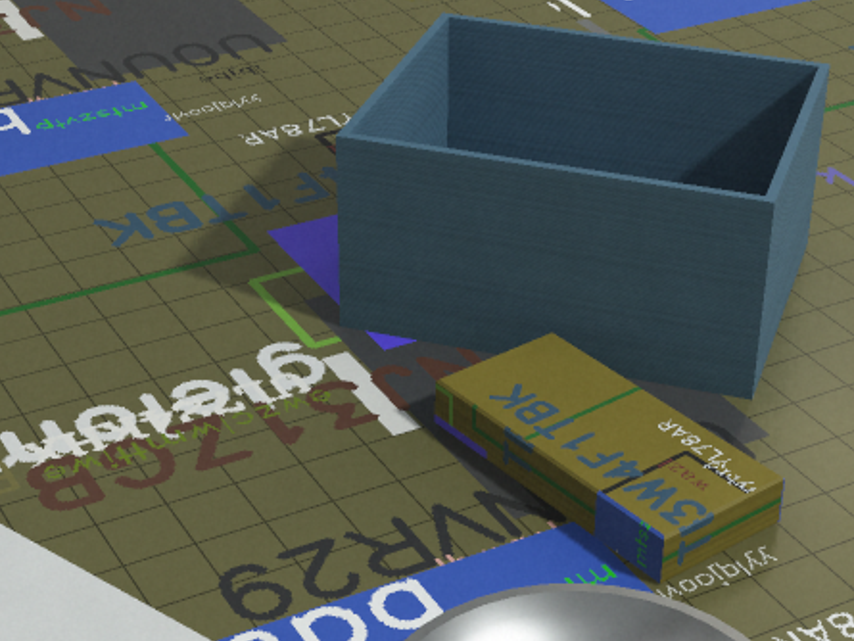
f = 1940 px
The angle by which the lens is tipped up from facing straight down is 59 degrees.
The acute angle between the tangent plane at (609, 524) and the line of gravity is 0 degrees.
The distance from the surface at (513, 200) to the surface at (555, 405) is 63 mm.
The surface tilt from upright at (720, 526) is 0 degrees.
